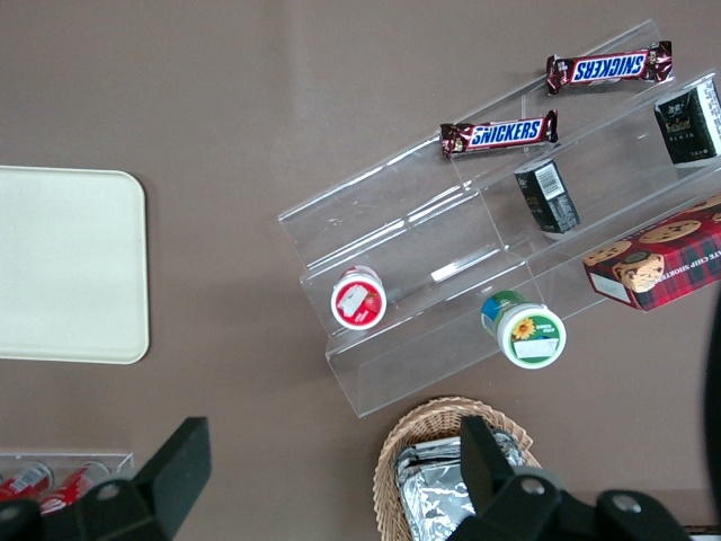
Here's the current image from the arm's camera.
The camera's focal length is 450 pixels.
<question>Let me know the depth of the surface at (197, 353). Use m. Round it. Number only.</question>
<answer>0.60</answer>
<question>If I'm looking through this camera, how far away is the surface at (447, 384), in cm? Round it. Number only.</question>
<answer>61</answer>
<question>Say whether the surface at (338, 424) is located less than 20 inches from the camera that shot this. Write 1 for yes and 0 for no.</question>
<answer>0</answer>
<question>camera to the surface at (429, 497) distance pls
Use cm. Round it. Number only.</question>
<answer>53</answer>
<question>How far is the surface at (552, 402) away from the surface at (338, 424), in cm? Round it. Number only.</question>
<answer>29</answer>
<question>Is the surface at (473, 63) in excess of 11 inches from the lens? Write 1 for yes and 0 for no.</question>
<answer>1</answer>
